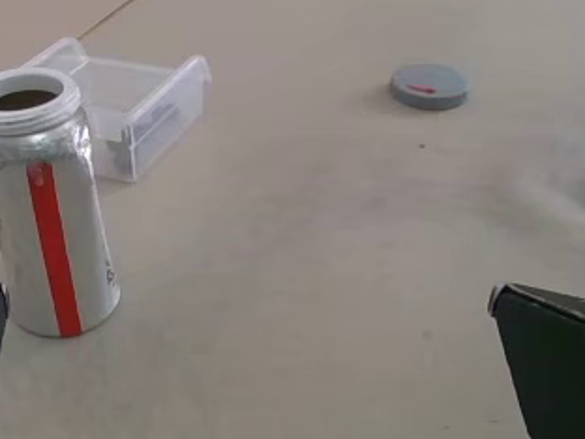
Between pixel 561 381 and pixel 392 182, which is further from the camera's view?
pixel 392 182

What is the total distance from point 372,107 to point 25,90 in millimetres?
246

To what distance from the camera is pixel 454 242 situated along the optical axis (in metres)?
0.37

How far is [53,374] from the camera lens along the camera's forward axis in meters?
0.29

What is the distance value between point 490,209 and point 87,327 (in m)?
0.21

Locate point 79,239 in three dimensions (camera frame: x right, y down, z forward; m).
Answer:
(-0.084, 0.008, 0.285)

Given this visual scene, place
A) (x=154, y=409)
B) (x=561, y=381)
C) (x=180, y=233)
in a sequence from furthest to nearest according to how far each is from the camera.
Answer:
1. (x=180, y=233)
2. (x=154, y=409)
3. (x=561, y=381)

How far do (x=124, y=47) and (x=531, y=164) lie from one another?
11.52 inches

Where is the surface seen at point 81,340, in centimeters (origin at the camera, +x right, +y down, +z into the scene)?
(-9.0, 5.2, 30.7)

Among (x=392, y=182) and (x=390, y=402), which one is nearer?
(x=390, y=402)

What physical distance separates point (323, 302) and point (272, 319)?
0.98 inches

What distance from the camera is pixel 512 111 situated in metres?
0.47

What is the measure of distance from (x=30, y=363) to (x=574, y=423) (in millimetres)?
253

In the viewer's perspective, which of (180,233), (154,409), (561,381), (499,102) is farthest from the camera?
(499,102)

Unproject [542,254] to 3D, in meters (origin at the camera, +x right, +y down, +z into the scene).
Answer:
(0.114, 0.017, 0.360)

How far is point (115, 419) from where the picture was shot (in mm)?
273

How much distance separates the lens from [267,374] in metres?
0.29

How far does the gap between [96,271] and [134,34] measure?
0.31m

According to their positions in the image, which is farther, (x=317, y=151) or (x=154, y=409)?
(x=317, y=151)

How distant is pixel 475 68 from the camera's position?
1.683ft

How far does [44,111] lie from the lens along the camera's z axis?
258 millimetres

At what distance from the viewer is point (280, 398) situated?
285 mm

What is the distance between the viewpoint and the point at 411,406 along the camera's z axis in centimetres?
28.4
